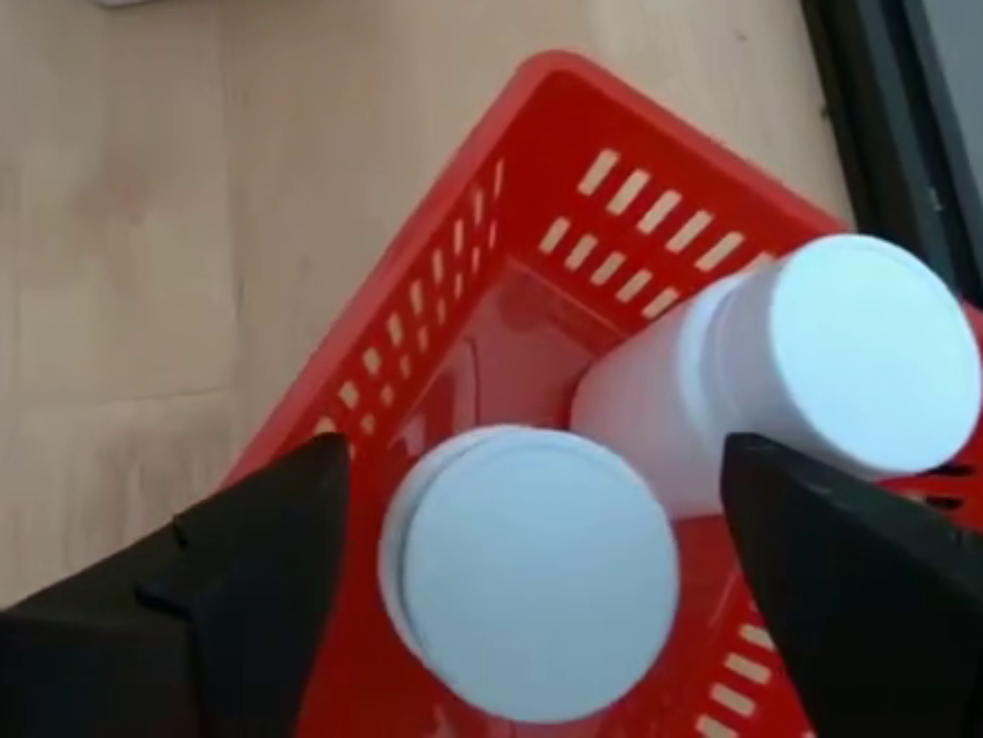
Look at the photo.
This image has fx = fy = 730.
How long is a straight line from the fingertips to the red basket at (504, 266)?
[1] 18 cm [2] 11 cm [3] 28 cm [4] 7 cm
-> [4] 7 cm
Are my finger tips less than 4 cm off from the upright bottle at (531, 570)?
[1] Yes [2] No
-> [1] Yes
